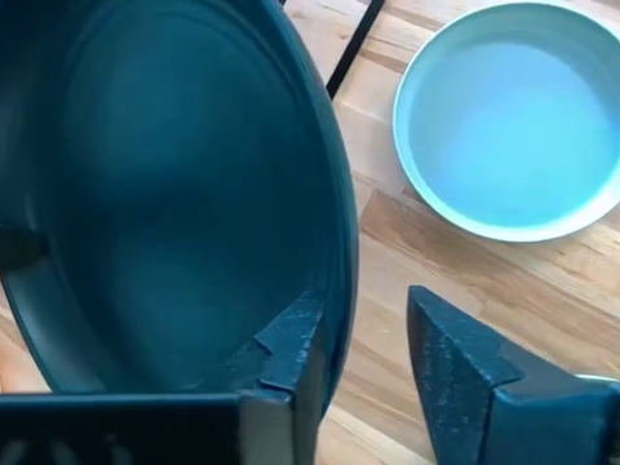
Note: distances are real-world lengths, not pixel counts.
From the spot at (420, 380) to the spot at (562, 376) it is 3.4 cm.
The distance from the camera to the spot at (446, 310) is 8.8 cm.
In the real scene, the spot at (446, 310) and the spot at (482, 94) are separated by 29.9 cm, point to point.
